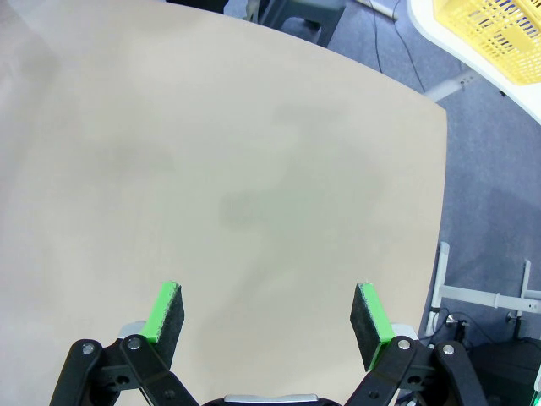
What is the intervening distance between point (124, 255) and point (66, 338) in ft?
0.415

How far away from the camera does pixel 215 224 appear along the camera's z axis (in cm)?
32.3

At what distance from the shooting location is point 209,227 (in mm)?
322

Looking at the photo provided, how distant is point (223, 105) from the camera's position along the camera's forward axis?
33.6 centimetres

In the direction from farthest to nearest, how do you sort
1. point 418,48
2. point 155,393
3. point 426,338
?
point 418,48 > point 426,338 > point 155,393

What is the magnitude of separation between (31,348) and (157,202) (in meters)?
0.245

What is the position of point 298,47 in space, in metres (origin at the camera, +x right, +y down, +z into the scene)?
(0.036, -0.218, 0.367)

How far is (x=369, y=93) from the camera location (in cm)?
38.7

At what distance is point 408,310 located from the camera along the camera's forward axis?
14.76 inches

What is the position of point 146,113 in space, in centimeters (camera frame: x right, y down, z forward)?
(-14.1, -11.0, 31.4)

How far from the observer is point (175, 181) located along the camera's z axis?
0.317 metres

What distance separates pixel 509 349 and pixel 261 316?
1915 millimetres

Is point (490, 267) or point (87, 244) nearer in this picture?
point (87, 244)

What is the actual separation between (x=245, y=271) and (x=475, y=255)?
67.20 inches

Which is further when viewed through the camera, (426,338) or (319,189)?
(426,338)

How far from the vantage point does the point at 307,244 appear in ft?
1.137

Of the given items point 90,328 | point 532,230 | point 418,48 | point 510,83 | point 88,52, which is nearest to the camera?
point 90,328

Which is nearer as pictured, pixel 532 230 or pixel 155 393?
pixel 155 393

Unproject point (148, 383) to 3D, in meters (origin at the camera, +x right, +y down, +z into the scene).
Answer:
(-0.034, 0.048, 0.071)

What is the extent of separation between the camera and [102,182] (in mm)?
297

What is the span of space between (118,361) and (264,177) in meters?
0.276

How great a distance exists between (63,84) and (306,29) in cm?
133.4

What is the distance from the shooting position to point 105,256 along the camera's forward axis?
0.291 meters
